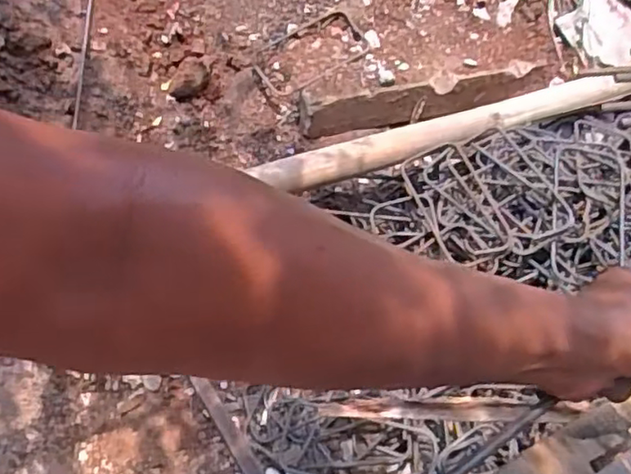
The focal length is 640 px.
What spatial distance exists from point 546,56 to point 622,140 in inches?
11.28

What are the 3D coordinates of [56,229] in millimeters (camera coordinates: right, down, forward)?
(-77, -2, 188)

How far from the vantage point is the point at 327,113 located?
1305 mm

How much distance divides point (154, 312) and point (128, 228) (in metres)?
0.04

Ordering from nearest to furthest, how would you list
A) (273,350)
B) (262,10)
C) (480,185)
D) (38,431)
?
(273,350)
(38,431)
(480,185)
(262,10)

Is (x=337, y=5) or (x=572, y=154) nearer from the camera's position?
(x=572, y=154)

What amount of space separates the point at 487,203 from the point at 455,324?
0.96 metres

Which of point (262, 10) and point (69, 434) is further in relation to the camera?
point (262, 10)

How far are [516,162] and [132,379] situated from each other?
83.2 cm

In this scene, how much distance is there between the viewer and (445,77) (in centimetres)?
144.4

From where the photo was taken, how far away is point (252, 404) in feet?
3.76

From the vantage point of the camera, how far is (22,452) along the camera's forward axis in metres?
1.08

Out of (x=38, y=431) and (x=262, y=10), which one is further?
(x=262, y=10)

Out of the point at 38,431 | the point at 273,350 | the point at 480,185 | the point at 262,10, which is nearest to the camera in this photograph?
the point at 273,350

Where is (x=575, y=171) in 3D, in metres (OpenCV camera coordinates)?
(0.511, -0.129, 1.250)

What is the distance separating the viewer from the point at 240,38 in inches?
52.36

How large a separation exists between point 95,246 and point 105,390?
3.344 ft

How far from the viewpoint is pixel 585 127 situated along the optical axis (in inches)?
56.94

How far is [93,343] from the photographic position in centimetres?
22.0

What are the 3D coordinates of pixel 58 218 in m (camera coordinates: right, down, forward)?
(-0.076, -0.005, 0.188)

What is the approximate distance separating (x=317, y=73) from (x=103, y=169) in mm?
1158

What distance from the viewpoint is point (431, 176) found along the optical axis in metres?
1.28

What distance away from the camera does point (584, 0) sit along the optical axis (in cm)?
164.7
